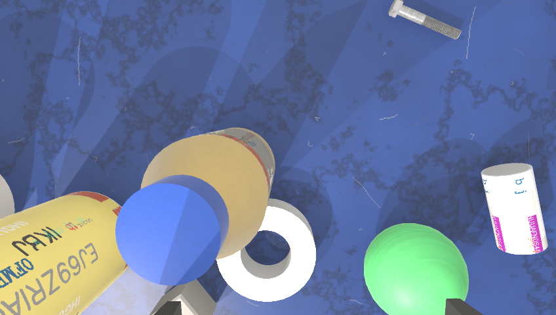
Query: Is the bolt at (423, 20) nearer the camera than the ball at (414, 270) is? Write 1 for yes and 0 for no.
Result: 0
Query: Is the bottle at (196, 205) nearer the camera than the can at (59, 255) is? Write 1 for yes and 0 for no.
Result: 1
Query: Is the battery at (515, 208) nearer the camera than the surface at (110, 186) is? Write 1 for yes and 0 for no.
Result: 1
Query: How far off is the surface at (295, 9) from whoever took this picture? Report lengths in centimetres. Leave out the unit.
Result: 20.2
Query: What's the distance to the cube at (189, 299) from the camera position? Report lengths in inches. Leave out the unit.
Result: 8.1
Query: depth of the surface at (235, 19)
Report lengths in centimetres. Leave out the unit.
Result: 20.4
